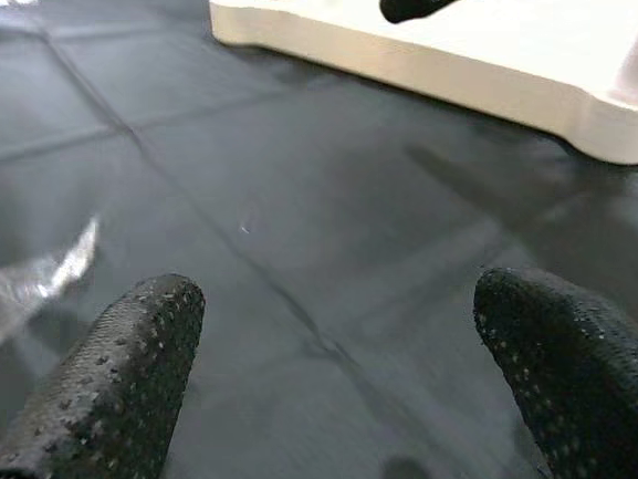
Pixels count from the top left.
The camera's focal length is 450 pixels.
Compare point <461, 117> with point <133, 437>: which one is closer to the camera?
point <133, 437>
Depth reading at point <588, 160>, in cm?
28.4
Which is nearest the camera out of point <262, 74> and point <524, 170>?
point <524, 170>
